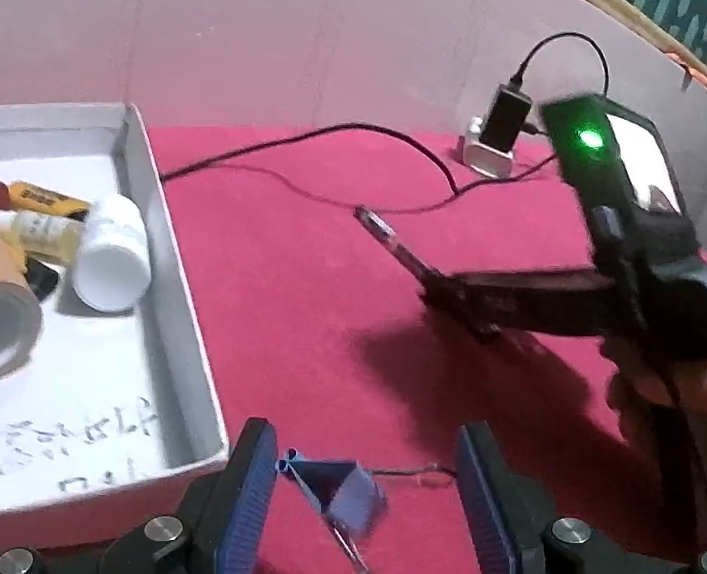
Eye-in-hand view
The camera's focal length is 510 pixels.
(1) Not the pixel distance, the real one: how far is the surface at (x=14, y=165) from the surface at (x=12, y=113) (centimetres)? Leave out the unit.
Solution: 3.9
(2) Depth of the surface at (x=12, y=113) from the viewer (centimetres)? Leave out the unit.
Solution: 29.3
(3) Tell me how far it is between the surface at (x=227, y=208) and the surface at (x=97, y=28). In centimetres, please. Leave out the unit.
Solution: 19.7
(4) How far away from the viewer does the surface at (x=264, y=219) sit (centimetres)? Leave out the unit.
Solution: 34.1
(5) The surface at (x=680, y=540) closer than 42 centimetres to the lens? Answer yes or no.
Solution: yes
